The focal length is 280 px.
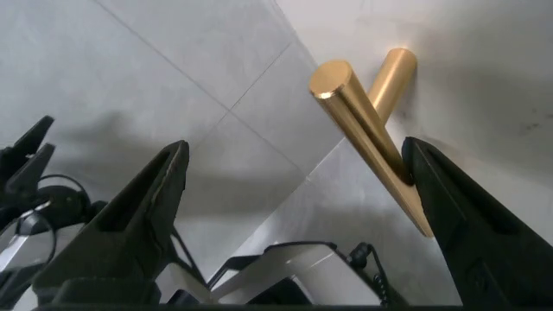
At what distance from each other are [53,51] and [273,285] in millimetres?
707

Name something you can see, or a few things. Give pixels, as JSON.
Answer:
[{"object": "gold handle", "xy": [364, 129]}]

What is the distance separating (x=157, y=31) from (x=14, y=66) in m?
0.233

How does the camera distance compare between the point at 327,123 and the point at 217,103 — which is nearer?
the point at 217,103

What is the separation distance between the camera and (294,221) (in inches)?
41.39

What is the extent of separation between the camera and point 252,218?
1.074 m

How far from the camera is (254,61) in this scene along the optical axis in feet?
2.140

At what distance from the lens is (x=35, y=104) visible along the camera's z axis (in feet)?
1.657

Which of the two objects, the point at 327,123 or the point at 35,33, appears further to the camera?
the point at 327,123

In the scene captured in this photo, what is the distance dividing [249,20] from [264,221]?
773 millimetres

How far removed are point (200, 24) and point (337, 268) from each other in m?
0.658

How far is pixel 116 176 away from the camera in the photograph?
68.4 centimetres

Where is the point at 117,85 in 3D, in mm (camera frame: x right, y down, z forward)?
(-312, -139, 548)

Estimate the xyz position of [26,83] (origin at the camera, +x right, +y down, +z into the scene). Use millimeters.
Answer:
(-428, -126, 478)

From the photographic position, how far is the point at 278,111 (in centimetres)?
78.9

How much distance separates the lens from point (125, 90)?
562 millimetres

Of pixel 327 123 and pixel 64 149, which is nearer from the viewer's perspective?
pixel 64 149

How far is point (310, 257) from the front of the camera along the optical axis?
772 mm
